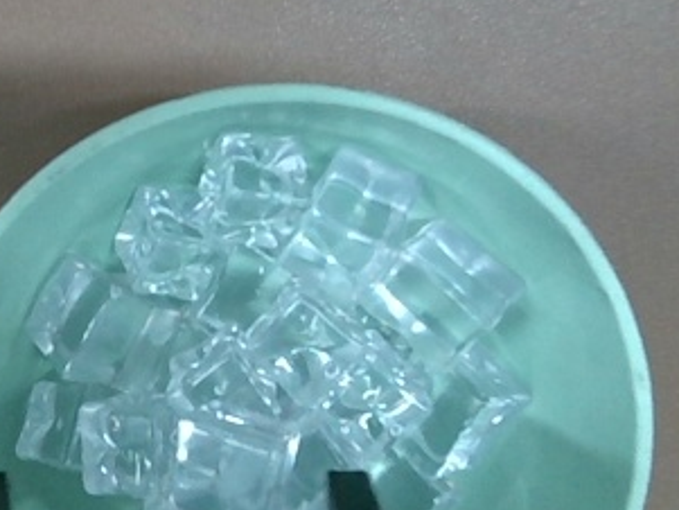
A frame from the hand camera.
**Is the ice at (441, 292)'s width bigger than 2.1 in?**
No

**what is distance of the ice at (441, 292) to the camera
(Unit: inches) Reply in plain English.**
Somewhere near 7.1 in.

